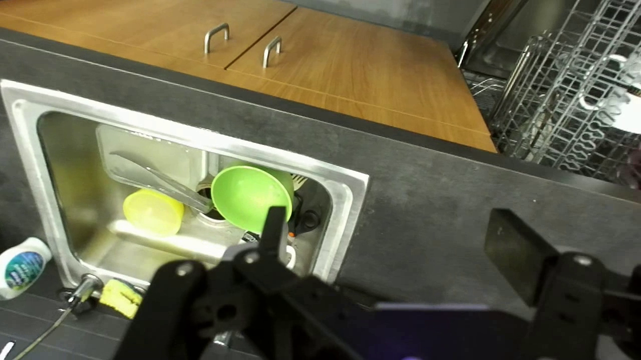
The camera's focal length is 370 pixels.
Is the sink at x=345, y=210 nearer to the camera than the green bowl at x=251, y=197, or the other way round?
the sink
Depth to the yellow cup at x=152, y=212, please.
75 cm
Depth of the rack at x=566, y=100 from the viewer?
56 cm
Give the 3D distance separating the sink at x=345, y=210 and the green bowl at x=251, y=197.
21 cm
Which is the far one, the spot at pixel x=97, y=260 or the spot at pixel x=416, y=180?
the spot at pixel x=97, y=260
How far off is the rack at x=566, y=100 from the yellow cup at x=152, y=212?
77 cm
